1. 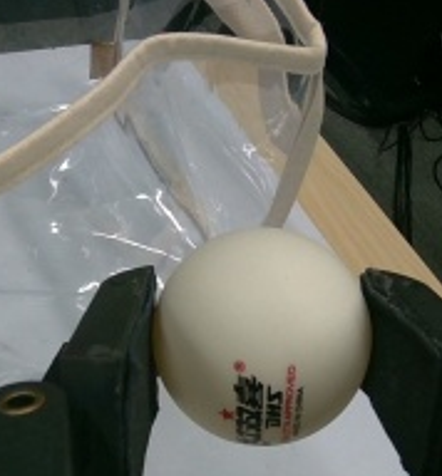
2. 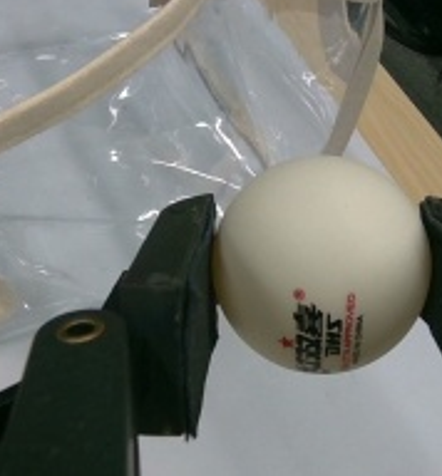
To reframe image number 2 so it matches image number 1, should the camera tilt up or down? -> up
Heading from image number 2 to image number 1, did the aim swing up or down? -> up
